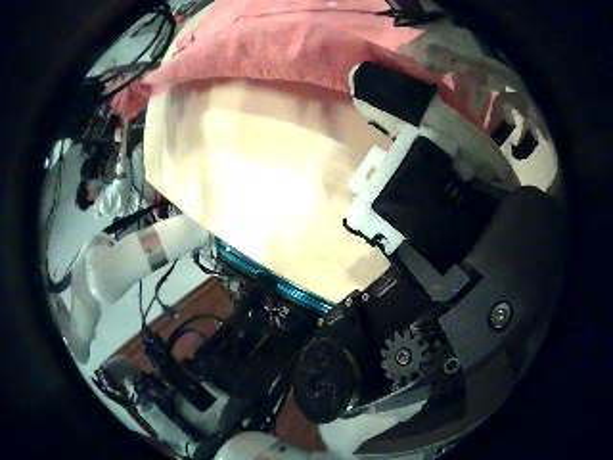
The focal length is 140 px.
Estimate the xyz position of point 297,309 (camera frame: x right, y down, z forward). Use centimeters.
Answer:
(-0.9, 18.3, 28.9)

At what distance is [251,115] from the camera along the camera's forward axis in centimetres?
12.8

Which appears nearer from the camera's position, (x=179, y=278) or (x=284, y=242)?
(x=284, y=242)

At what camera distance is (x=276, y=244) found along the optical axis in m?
0.18

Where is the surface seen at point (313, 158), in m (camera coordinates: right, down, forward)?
(0.010, -0.061, 0.122)

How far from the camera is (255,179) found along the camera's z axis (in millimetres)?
157

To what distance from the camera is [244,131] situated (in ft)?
0.46

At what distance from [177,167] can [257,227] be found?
0.804 feet

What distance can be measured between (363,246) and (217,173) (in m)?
0.21

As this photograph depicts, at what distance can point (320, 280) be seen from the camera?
0.17 meters

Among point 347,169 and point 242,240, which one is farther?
point 242,240

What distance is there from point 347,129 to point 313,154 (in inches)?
1.45

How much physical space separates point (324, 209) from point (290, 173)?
0.05 m

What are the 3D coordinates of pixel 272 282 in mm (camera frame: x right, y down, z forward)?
(-61, 120, 292)

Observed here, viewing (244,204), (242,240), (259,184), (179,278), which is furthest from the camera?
(179,278)

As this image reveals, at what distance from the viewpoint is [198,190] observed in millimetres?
217

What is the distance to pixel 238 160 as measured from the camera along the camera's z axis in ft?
0.52

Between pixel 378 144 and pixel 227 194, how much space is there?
18.9cm

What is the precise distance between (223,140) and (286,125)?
3.79 inches

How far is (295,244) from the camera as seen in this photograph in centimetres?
16.6

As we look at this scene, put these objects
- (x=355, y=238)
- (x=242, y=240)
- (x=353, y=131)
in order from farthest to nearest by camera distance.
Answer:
(x=242, y=240) → (x=355, y=238) → (x=353, y=131)

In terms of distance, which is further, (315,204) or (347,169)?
(315,204)

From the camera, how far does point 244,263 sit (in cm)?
31.4
